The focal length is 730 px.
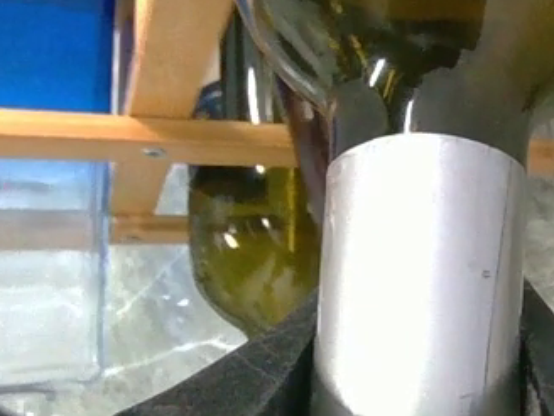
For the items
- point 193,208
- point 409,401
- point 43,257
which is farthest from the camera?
point 193,208

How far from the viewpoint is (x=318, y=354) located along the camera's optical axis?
0.329 feet

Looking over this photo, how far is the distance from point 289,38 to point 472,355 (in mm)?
55

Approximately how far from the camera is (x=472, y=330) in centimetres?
9.4

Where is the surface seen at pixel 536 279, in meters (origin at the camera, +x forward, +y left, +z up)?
(0.334, -0.123, -0.035)

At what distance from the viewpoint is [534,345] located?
93 mm

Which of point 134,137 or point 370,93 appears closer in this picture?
point 370,93

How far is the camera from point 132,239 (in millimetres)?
358

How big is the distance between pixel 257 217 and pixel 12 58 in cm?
10.9

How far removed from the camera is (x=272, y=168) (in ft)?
0.98

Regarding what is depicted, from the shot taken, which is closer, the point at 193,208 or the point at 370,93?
the point at 370,93

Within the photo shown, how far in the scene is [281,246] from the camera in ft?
0.97

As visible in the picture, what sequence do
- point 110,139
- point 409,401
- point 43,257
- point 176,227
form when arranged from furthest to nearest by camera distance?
point 176,227 > point 43,257 > point 110,139 > point 409,401

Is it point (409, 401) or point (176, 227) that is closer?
point (409, 401)

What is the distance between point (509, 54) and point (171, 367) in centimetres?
36.5

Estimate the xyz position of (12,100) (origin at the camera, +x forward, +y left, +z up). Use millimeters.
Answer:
(301, 94, 40)

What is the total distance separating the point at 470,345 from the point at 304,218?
7.83 inches

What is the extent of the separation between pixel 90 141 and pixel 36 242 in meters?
0.05

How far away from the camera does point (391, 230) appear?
99 millimetres

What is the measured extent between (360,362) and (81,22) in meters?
0.26

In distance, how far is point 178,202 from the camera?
0.36m

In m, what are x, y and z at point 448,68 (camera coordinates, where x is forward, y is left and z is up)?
(0.101, -0.024, 0.020)

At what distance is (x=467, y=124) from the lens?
0.329 feet
